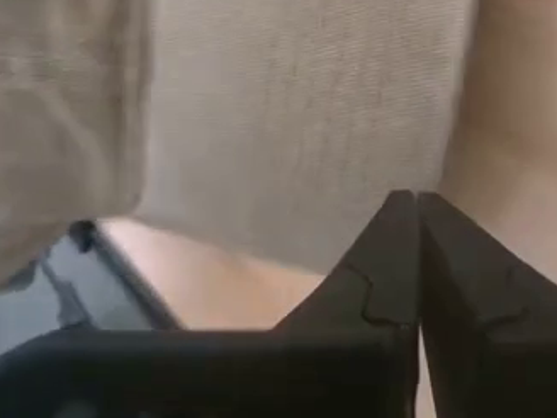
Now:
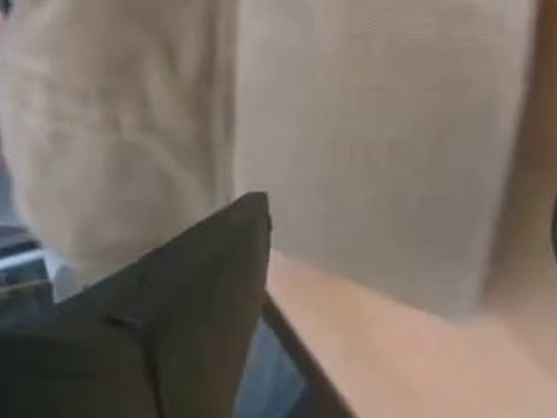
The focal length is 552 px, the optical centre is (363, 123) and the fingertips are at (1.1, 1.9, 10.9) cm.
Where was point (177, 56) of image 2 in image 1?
out of view
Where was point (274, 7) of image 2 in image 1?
out of view
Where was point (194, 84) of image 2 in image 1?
[105, 21]
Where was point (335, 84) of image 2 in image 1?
[270, 24]
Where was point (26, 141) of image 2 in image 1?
out of view
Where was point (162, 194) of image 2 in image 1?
[57, 159]
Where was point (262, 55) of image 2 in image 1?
out of view
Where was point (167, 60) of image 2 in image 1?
out of view
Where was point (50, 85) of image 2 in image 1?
out of view
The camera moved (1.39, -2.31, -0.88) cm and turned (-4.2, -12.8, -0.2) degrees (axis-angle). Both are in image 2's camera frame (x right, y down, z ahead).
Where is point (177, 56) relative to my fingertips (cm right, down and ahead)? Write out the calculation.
Same point in image 1: out of view, so can't triangulate
Depth ≈ 14.5 cm
Right of the camera = (x - centre x) · depth / focal length = (177 - 363) · 14.5 / 552 = -4.9 cm
Down from the camera = (y - centre y) · depth / focal length = (56 - 123) · 14.5 / 552 = -1.8 cm
Offset = (right, down, depth) - fingertips = (-4.9, -1.8, 14.5) - (1.1, 1.9, 10.9) = (-6.0, -3.7, 3.6) cm
Between the fingers? no
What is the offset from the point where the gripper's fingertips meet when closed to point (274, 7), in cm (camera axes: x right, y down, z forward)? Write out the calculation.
Same point in image 1: out of view, so can't triangulate
Depth ≈ 13.9 cm
Right of the camera = (x - centre x) · depth / focal length = (274 - 363) · 13.9 / 552 = -2.2 cm
Down from the camera = (y - centre y) · depth / focal length = (7 - 123) · 13.9 / 552 = -2.9 cm
Offset = (right, down, depth) - fingertips = (-2.2, -2.9, 13.9) - (1.1, 1.9, 10.9) = (-3.3, -4.8, 3.0) cm
Between the fingers? no
